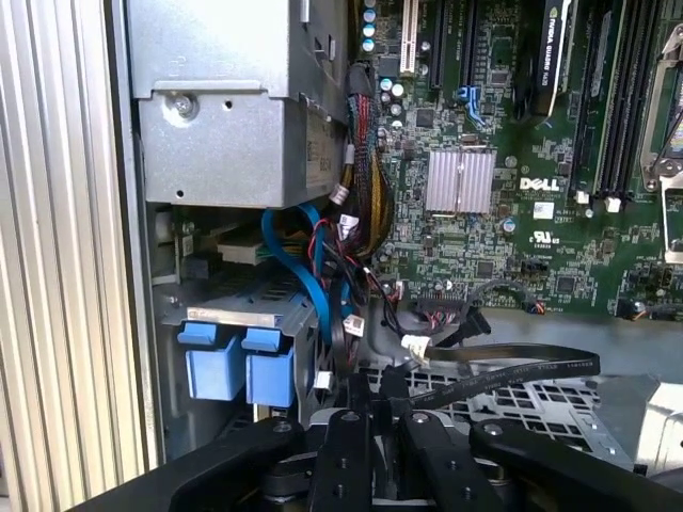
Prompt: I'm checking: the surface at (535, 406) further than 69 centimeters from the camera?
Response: No.

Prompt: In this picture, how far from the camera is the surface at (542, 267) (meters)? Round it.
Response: 0.30 meters.

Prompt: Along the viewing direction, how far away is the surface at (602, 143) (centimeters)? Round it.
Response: 25 centimeters.

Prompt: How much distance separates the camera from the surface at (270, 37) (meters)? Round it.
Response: 0.16 meters.

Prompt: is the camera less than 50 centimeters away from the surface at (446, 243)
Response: Yes.

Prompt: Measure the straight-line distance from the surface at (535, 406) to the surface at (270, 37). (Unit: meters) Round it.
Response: 0.29 meters.

